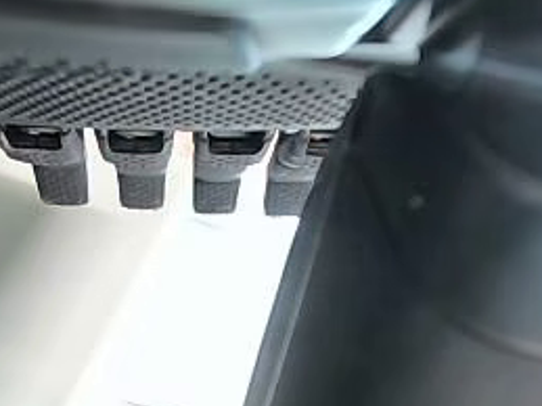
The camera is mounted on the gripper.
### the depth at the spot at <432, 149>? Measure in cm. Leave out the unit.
5.2

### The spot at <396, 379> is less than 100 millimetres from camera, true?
yes

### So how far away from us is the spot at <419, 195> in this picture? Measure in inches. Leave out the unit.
2.0

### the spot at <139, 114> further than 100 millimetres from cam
no

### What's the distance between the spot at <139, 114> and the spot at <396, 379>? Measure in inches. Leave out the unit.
1.9

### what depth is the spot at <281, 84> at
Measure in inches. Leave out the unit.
2.7

